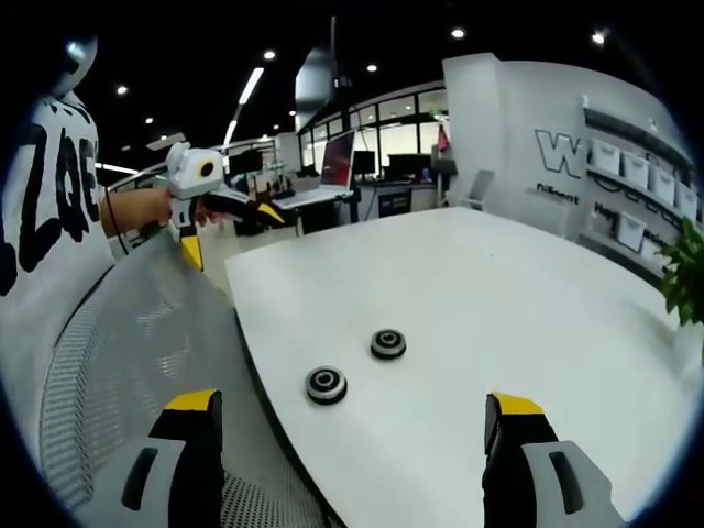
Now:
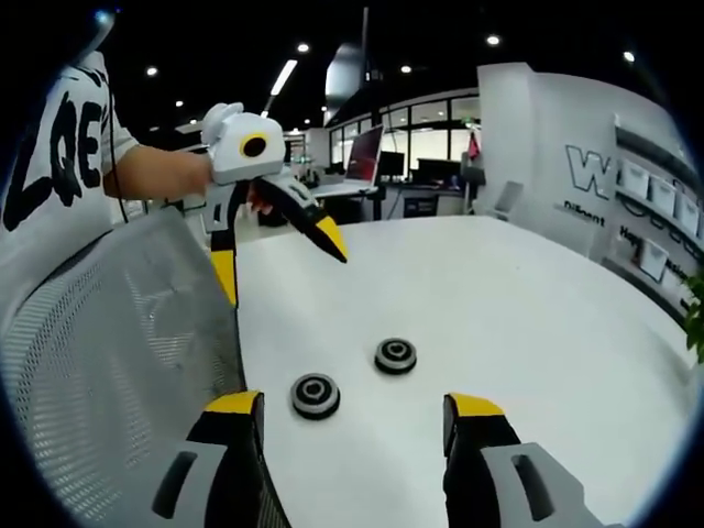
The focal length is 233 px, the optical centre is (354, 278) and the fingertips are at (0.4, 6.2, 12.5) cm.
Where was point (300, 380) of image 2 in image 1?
[313, 372]
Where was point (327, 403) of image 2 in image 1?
[336, 389]
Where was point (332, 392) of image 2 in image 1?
[340, 380]
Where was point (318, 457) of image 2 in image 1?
[336, 435]
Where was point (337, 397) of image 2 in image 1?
[344, 384]
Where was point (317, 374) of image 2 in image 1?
[326, 366]
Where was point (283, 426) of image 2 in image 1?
[301, 412]
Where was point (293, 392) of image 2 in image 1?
[307, 382]
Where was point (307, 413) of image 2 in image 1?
[320, 399]
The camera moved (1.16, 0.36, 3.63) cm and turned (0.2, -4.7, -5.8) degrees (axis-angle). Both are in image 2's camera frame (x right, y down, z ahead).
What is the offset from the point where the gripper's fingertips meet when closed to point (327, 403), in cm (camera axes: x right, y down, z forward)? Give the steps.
Same point in image 1: (336, 389)
Lens distortion: large, but it has little effect on this depth
With the camera's turn undone = (336, 389) rotated by (-0.2, 4.7, 5.8) degrees = (344, 388)
Shift in x = 344 - 327 = 17 px
Pixels from centre = 344 - 354 = -10 px
Depth = (focal length · move right - pixels from centre · move ahead) / shift = (233 · 1.16 - (-10) · 3.63) / 17 = (270.28 - (-36.3)) / 17 = 306.58 / 17 = 18.0 cm
Right of the camera ≈ -2.4 cm
Down from the camera ≈ 10.8 cm
Offset = (right, down, depth) - fingertips = (-2.4, 10.8, 18.0) - (0.4, 6.2, 12.5) = (-2.8, 4.6, 5.5) cm
Is that point where the fingertips would close? no
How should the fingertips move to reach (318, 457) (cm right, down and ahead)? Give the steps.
Same point in image 1: (336, 435)
Lens distortion: too large to triangulate
Depth ≈ 14.2 cm
Right of the camera ≈ -2.9 cm
Down from the camera ≈ 14.0 cm
Offset = (right, down, depth) - fingertips = (-2.9, 14.0, 14.2) - (0.4, 6.2, 12.5) = (-3.3, 7.8, 1.7) cm
Is that point where the fingertips would close? no
